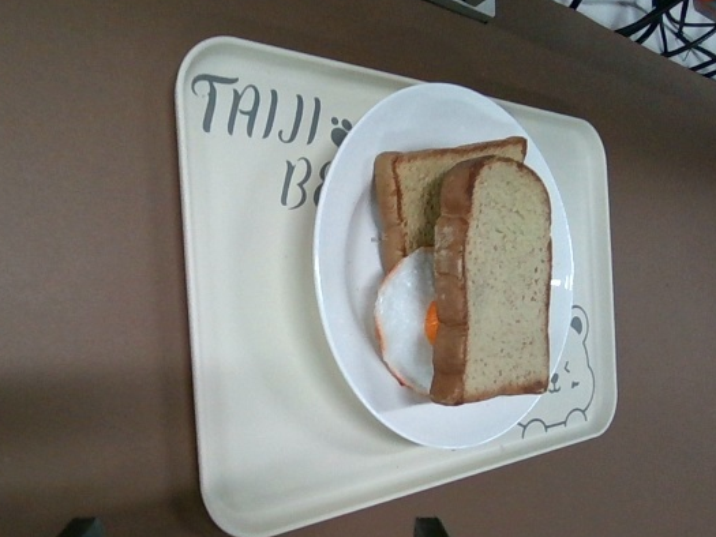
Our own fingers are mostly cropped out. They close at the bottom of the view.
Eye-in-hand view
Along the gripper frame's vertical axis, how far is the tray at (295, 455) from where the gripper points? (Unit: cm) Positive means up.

-2.2

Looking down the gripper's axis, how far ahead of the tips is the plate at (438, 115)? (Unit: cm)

17.4

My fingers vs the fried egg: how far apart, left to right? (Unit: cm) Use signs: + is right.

7.5

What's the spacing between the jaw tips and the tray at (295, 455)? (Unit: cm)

13.9

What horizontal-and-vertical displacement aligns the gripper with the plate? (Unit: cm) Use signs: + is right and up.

9.9, 17.9

